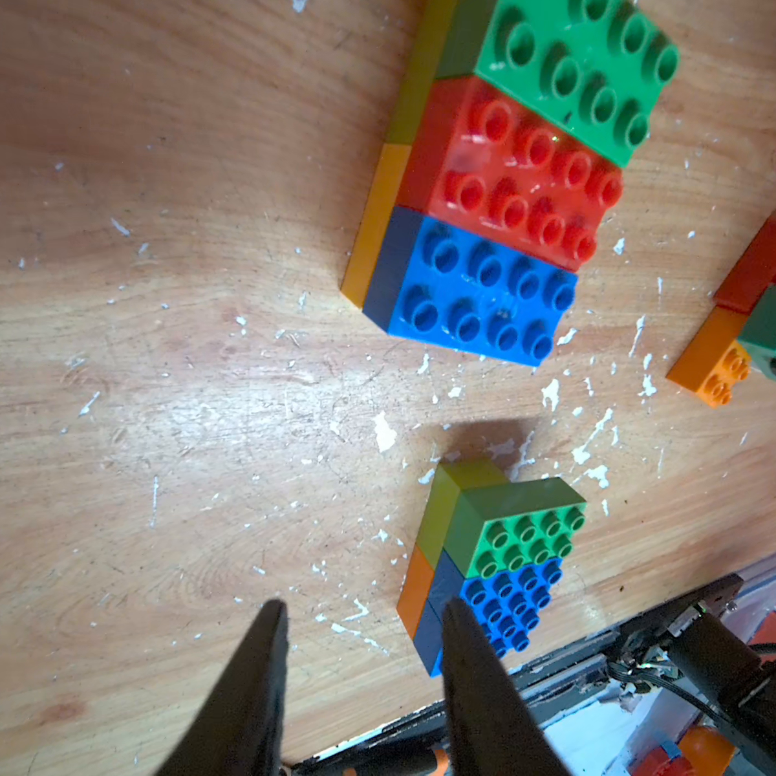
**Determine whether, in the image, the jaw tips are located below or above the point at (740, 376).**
below

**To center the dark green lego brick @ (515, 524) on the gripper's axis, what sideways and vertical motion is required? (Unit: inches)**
right 2.6 inches, then down 2.1 inches

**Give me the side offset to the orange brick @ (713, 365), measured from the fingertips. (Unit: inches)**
right 7.9 inches

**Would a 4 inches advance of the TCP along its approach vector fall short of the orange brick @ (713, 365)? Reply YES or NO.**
YES

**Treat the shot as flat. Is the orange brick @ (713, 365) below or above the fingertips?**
above

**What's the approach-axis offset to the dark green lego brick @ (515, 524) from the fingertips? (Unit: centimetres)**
8.2 centimetres

